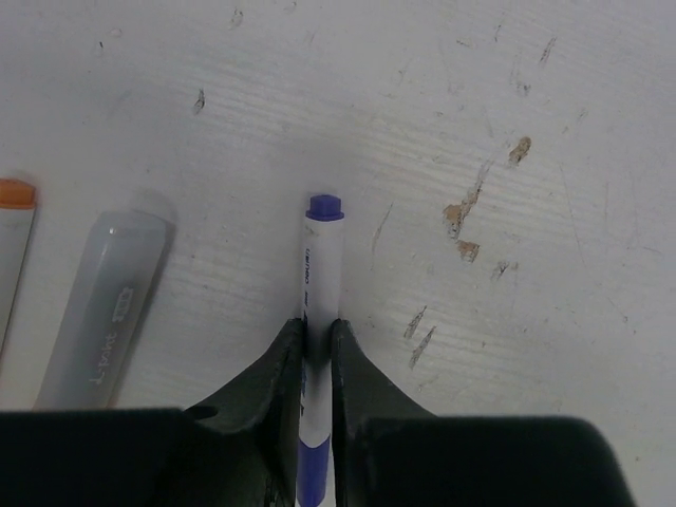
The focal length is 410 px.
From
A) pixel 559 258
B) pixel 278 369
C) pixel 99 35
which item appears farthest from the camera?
pixel 559 258

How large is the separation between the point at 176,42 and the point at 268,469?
12.2cm

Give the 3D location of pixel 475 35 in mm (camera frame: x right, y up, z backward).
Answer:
(41, 69, -127)

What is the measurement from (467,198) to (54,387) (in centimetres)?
15.0

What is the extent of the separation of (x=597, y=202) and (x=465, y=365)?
2.98 inches

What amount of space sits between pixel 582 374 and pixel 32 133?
0.702 ft

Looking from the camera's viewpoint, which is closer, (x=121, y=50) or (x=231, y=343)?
(x=121, y=50)

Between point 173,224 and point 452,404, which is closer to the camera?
point 173,224

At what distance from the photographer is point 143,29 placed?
0.404 ft

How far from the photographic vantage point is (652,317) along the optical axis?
15.6 centimetres

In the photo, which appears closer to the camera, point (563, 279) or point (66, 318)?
point (66, 318)

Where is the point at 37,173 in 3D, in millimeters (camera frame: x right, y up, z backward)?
(-100, 27, -133)

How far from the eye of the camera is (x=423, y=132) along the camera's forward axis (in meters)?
0.134

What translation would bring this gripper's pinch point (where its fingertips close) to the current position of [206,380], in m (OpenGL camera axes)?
(-0.044, -0.022, -0.007)

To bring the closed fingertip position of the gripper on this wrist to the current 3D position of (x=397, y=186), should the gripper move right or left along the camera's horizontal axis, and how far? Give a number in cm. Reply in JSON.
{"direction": "right", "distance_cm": 2.6}

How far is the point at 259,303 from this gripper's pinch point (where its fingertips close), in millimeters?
24

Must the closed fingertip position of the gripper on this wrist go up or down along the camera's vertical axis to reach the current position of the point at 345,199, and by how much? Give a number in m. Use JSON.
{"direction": "up", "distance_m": 0.044}

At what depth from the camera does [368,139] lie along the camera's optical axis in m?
0.134

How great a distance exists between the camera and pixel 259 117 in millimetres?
131

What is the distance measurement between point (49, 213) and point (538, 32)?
0.169 m

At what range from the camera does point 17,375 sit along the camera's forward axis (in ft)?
0.495

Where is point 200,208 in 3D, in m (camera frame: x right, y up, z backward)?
(-0.049, 0.016, -0.138)

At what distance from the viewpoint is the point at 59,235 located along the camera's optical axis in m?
0.138

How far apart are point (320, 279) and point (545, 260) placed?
81 millimetres

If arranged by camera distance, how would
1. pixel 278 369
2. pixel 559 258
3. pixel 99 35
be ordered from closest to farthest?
pixel 278 369
pixel 99 35
pixel 559 258

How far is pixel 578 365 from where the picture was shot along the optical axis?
0.526 feet

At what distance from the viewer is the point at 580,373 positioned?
0.161 meters
